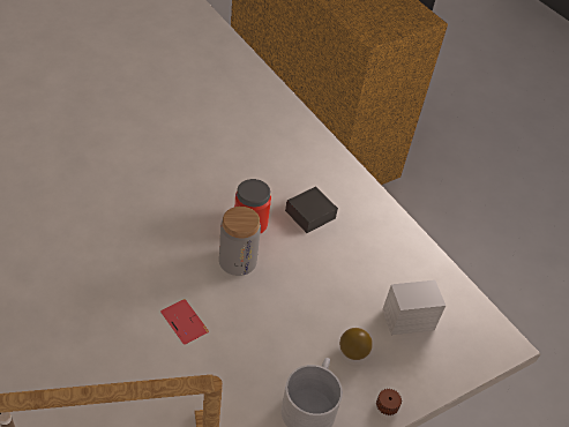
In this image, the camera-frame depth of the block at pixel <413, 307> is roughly 1.3 meters.
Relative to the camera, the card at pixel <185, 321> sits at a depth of 1.4 meters.
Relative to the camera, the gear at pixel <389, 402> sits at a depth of 1.3 meters.
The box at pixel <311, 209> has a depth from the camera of 1.5 meters.
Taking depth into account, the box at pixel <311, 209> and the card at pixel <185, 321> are 0.4 meters apart.
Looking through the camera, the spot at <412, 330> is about 1.4 meters away.
